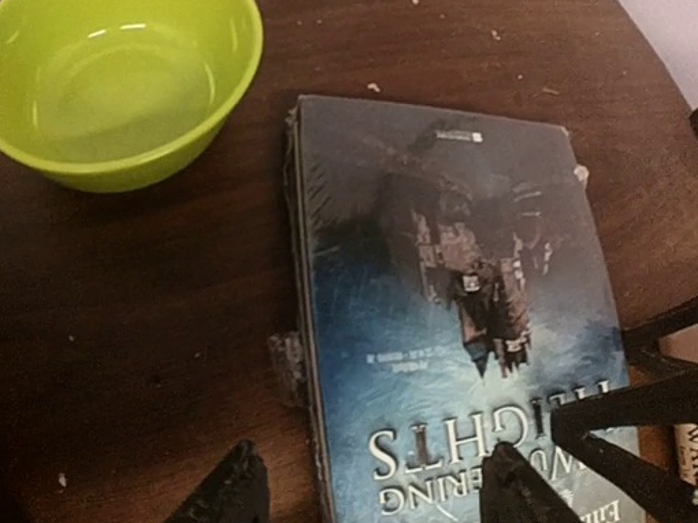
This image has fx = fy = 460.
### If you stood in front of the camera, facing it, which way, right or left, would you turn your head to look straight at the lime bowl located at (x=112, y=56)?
right

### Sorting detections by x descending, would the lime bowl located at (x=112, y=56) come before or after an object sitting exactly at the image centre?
after

